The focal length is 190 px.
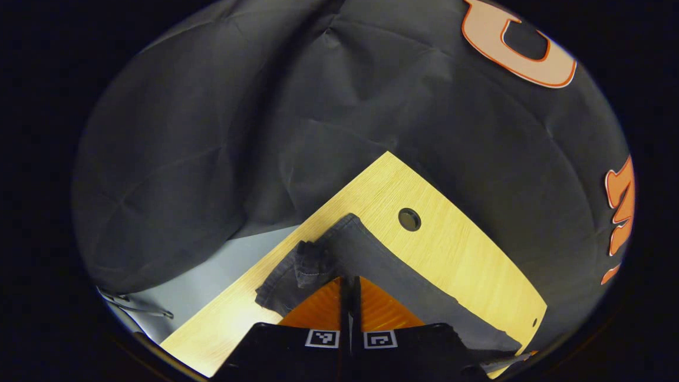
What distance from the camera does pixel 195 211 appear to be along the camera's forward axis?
20.60 inches

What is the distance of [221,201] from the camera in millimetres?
601

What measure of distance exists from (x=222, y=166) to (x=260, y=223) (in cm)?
52.9

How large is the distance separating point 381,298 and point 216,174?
575mm

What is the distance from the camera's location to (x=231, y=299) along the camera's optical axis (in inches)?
7.91

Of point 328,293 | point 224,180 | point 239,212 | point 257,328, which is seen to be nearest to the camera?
point 257,328

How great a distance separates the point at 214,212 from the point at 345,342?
2.422 feet

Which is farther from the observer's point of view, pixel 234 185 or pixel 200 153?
pixel 234 185

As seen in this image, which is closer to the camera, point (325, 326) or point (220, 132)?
point (325, 326)

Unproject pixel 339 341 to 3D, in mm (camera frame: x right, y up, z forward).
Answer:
(-2, -78, 61)

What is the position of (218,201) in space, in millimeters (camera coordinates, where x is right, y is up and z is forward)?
(-446, -39, 590)

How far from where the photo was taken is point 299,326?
0.08 meters

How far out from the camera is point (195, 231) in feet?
1.93

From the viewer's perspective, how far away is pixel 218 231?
73.2 cm

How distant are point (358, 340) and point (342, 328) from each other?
1.6cm

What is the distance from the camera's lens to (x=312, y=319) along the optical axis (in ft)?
0.28

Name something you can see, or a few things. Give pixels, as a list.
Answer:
- wooden table (464,249)

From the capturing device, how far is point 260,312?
0.662ft
